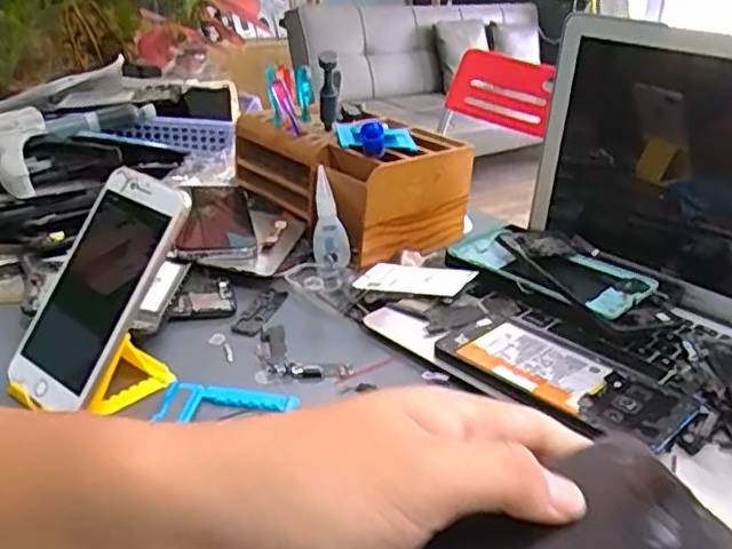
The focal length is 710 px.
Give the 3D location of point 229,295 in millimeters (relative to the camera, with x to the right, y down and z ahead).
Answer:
(-113, 17, 588)

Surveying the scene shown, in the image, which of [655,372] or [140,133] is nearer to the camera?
[655,372]

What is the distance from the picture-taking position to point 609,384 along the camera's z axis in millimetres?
471

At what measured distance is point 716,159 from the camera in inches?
44.16

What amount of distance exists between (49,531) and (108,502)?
0.031 metres

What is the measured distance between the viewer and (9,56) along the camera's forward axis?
1.031 meters

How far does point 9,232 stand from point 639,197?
713 millimetres

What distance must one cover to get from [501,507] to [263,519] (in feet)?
0.257

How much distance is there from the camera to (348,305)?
0.574 meters

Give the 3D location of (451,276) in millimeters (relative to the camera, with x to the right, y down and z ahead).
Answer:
(73, 1, 613)

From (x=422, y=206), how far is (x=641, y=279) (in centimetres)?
20.2

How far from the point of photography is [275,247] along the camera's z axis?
644 mm

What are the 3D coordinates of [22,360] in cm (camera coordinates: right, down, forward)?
(-22.5, 5.6, 46.5)

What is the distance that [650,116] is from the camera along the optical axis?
953 millimetres

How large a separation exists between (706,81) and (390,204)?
2.339 feet

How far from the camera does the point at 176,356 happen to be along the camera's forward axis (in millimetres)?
519

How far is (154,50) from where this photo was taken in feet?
3.022

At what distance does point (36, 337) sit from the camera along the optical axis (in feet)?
1.503

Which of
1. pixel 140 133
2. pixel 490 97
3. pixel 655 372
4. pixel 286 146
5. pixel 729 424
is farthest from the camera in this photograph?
pixel 490 97

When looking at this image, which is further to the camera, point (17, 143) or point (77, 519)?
point (17, 143)

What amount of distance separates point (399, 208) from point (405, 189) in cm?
1.9

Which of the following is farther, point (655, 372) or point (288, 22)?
point (288, 22)

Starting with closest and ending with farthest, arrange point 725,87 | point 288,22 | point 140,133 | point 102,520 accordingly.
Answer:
point 102,520
point 140,133
point 725,87
point 288,22
